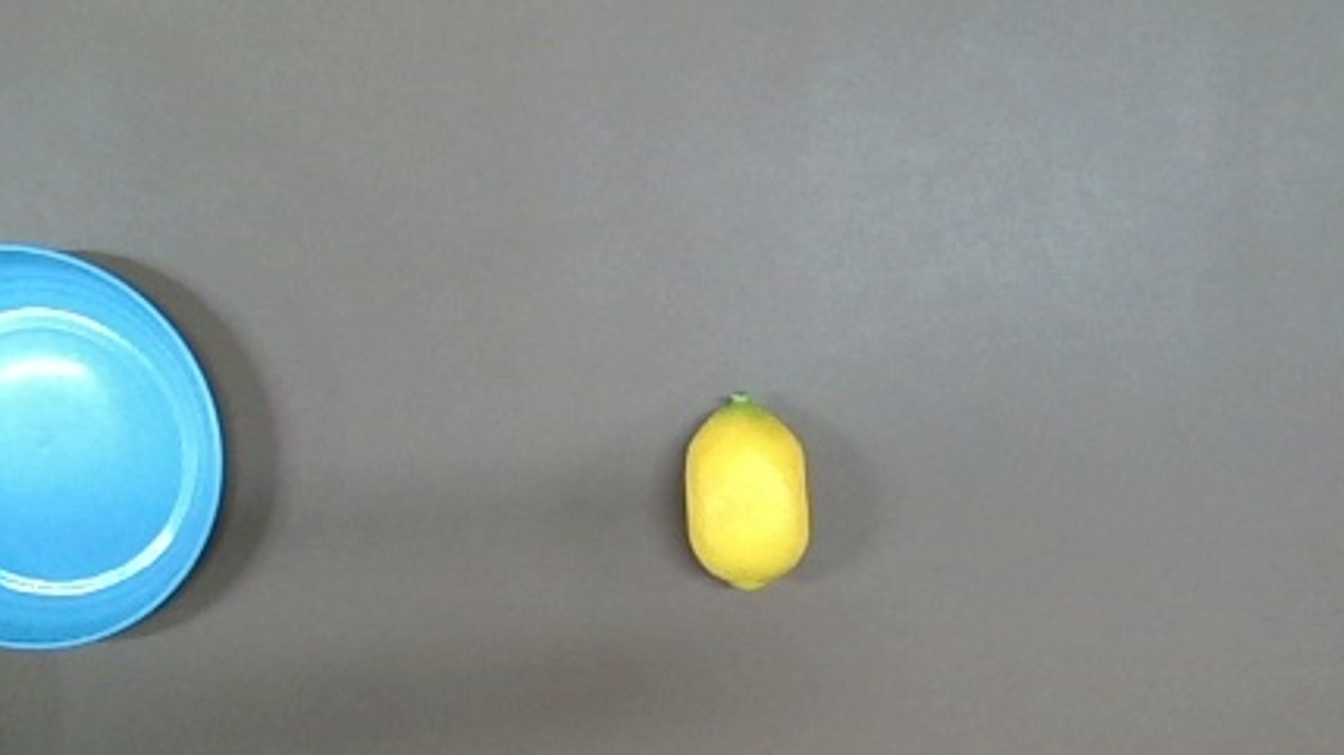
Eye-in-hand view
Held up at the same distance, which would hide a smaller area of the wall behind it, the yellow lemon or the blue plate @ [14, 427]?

the yellow lemon

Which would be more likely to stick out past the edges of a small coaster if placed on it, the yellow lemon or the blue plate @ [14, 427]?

the blue plate

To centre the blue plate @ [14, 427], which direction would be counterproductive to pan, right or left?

right

